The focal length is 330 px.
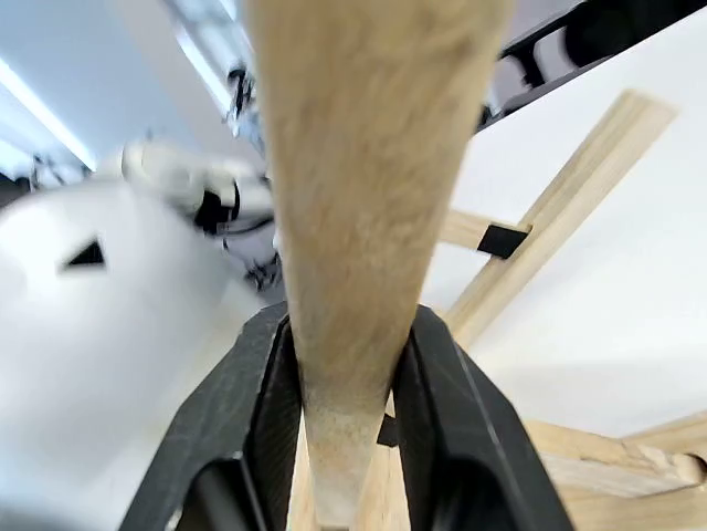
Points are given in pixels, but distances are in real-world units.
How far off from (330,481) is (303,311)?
0.08 metres

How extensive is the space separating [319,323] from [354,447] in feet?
0.18

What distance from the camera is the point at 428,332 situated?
0.232ft

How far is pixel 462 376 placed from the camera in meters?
0.06

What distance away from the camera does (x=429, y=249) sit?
54 millimetres

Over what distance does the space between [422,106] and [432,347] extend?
43 mm

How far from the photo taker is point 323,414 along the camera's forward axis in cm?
8.4

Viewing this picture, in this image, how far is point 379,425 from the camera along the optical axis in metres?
0.09

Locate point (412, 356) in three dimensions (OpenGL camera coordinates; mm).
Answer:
(12, -14, -66)

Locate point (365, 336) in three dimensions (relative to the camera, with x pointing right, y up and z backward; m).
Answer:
(0.003, -0.010, -0.064)

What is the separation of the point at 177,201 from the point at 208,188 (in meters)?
0.03

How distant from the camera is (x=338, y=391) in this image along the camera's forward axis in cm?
7.6

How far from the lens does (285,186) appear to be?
49mm

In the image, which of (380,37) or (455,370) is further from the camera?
(455,370)

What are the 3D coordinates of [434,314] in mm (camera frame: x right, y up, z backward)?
(19, -7, -77)

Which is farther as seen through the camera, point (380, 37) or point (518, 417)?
point (518, 417)

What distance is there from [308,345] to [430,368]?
0.02 m

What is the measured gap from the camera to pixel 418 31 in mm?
37

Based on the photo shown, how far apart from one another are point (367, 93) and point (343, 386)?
57 millimetres

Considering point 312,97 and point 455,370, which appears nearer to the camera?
point 312,97

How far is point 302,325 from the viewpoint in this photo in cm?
6.3
